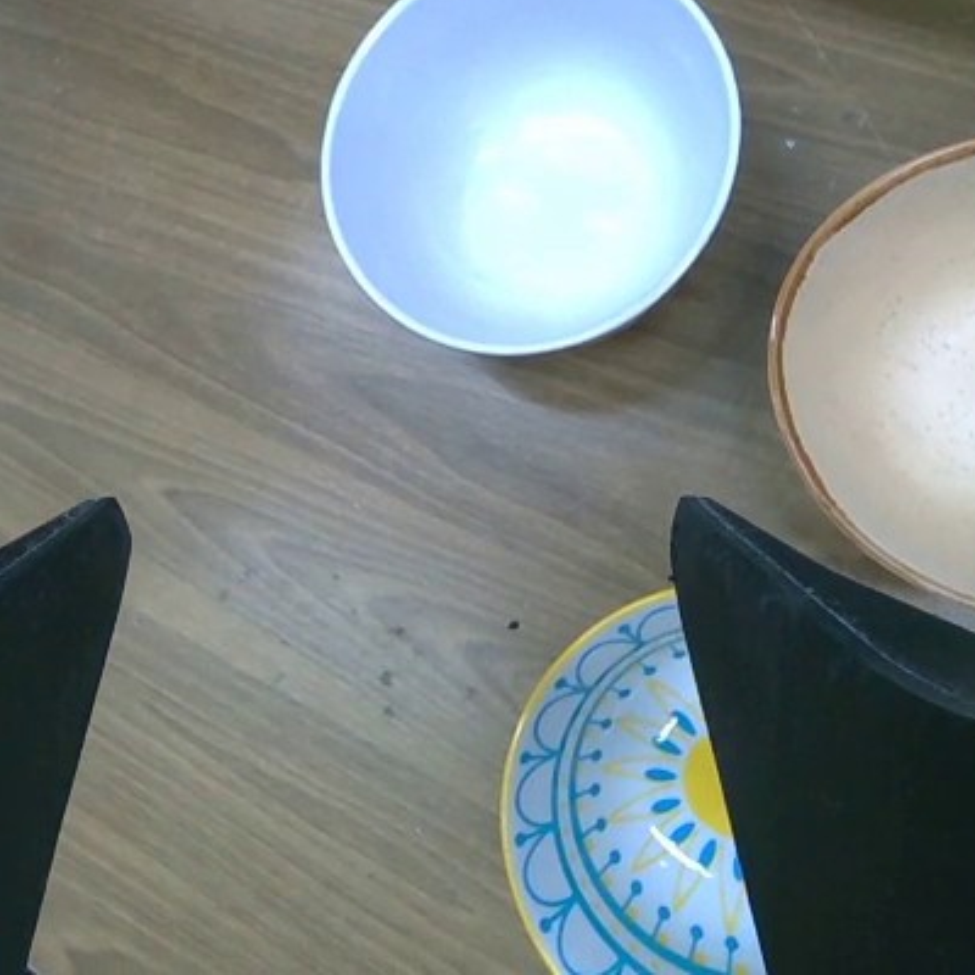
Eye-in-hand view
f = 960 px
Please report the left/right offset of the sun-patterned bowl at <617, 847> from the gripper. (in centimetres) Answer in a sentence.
Relative to the jaws, the side-to-side position of the sun-patterned bowl at <617, 847> is 6.0 centimetres to the right.
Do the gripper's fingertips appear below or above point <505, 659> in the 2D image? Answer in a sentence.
The gripper's fingertips appear above point <505, 659> in the 2D image.
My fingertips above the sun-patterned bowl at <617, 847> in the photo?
Yes.
